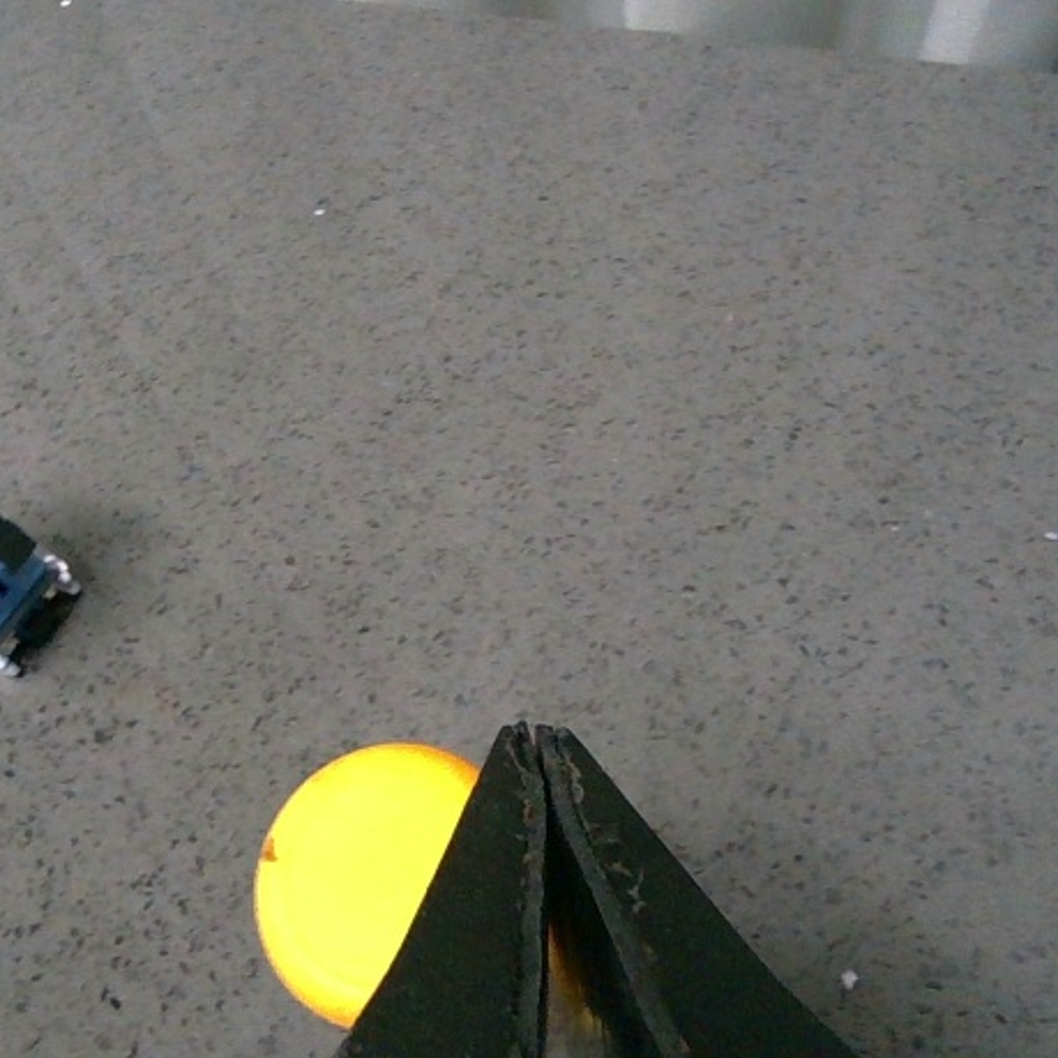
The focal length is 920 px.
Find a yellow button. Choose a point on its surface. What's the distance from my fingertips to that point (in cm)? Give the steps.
Where the fingertips would meet: pixel (499, 753), depth ≈ 10.0 cm
Yellow button: pixel (358, 842), depth ≈ 12.9 cm
Forward = object depth − fingertip depth = 12.9 − 10.0 = 2.9 cm
Right of the fingertips ≈ -1.8 cm
Down from the fingertips ≈ 1.9 cm
Total distance = √(forward² + right² + down²) = √(2.9² + (-1.8)² + 1.9²) = 3.9 cm
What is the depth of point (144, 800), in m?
0.220
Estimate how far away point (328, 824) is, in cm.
13.1
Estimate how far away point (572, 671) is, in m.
0.223
